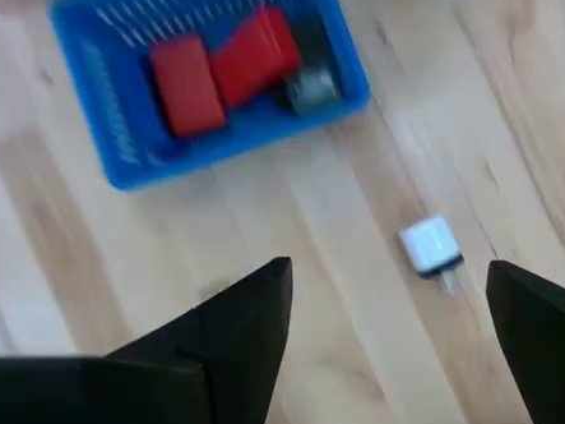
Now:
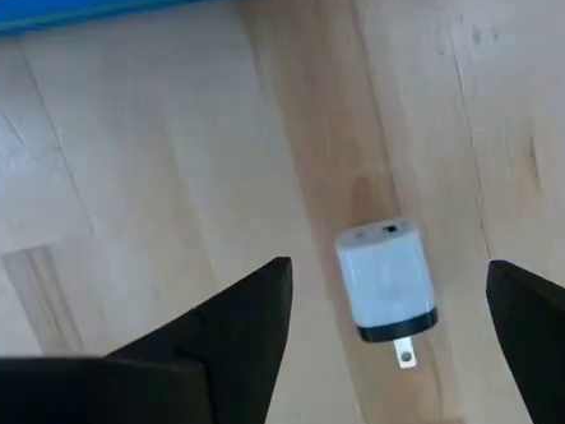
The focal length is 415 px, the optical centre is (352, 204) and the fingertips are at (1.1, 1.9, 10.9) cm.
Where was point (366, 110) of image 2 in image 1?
[399, 166]
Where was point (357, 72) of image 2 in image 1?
[391, 150]
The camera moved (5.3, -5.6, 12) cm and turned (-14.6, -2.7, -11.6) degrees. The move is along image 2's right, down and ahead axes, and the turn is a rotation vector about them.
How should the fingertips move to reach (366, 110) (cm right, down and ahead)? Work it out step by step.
In image 1: (399, 166)
Lens distortion: small
Corrected for the turn = (399, 166) rotated by (14.6, 2.7, 11.6) degrees = (440, 68)
Disparity in x = 440 - 366 = 74 px
Pixels from centre = 440 - 352 = 88 px
Depth = (focal length * move right - pixels from centre * move ahead) / disparity = (415 * 5.3 - 88 * 12) / 74 = (2199.5 - 1056) / 74 = 1143.5 / 74 = 15.5 cm
Right of the camera = (x - centre x) * depth / focal length = (366 - 352) * 15.5 / 415 = 0.5 cm
Down from the camera = (y - centre y) * depth / focal length = (110 - 204) * 15.5 / 415 = -3.5 cm
Offset = (right, down, depth) - fingertips = (0.5, -3.5, 15.5) - (1.1, 1.9, 10.9) = (-0.6, -5.4, 4.6) cm
Between the fingers? no
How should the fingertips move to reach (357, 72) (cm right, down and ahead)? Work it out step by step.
In image 1: (391, 150)
Lens distortion: small
Corrected for the turn = (391, 150) rotated by (14.6, 2.7, 11.6) degrees = (436, 48)
Disparity in x = 436 - 357 = 79 px
Pixels from centre = 436 - 352 = 84 px
Depth = (focal length * move right - pixels from centre * move ahead) / disparity = (415 * 5.3 - 84 * 12) / 79 = (2199.5 - 1008) / 79 = 1191.5 / 79 = 15.1 cm
Right of the camera = (x - centre x) * depth / focal length = (357 - 352) * 15.1 / 415 = 0.2 cm
Down from the camera = (y - centre y) * depth / focal length = (72 - 204) * 15.1 / 415 = -4.8 cm
Offset = (right, down, depth) - fingertips = (0.2, -4.8, 15.1) - (1.1, 1.9, 10.9) = (-0.9, -6.7, 4.2) cm
Between the fingers? no
